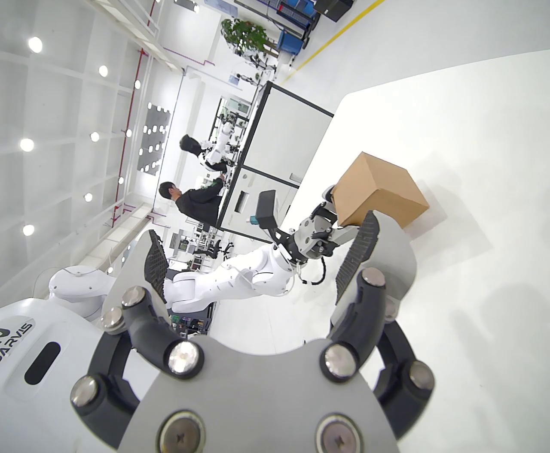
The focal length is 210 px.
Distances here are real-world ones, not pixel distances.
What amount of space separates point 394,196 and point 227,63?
20.430 ft

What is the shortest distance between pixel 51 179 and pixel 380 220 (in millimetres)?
5118

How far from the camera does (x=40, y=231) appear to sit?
353.0cm

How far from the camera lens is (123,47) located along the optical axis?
3.872 meters

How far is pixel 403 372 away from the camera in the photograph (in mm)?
63

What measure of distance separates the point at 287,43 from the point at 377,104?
5.082 metres

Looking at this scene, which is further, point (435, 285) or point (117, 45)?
point (117, 45)

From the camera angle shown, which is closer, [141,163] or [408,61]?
[408,61]

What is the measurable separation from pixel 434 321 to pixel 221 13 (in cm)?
636.2

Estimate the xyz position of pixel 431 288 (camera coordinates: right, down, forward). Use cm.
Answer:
(22.0, 9.5, 25.6)

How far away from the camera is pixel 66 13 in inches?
101.44

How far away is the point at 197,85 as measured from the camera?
5.248 meters

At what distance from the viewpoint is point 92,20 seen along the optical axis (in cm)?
301.6

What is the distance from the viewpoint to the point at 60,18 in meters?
2.532

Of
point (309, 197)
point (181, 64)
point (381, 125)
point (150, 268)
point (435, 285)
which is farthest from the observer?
point (181, 64)

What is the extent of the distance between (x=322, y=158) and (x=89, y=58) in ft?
15.812

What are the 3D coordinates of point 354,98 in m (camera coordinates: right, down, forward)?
(0.261, -0.344, 0.583)

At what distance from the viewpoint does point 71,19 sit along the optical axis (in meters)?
2.681

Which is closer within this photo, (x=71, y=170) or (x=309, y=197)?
(x=309, y=197)

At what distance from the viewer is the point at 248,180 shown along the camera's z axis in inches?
40.80

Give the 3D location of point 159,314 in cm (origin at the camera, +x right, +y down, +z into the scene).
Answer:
(-3.9, 3.7, 7.7)

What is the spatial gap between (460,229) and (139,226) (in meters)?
6.360

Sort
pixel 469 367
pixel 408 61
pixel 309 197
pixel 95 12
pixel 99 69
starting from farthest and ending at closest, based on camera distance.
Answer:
pixel 99 69, pixel 95 12, pixel 408 61, pixel 309 197, pixel 469 367
